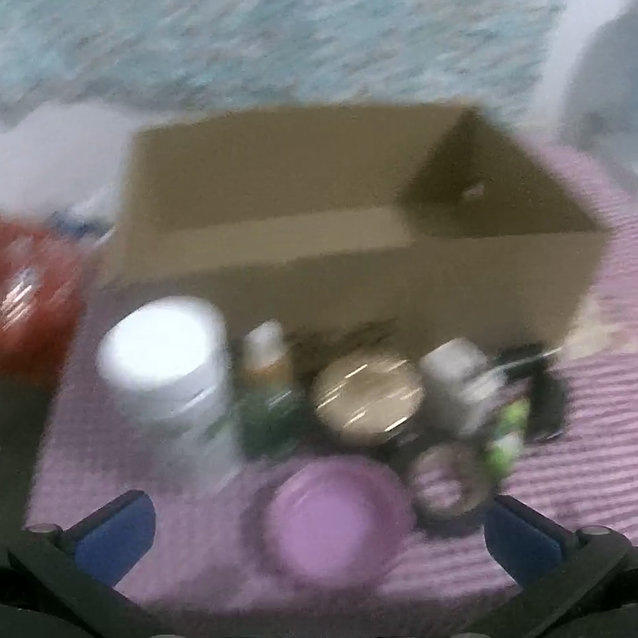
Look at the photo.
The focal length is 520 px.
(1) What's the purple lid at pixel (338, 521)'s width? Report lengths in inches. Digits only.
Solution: 2.6
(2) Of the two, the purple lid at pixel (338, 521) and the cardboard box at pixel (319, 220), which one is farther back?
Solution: cardboard box
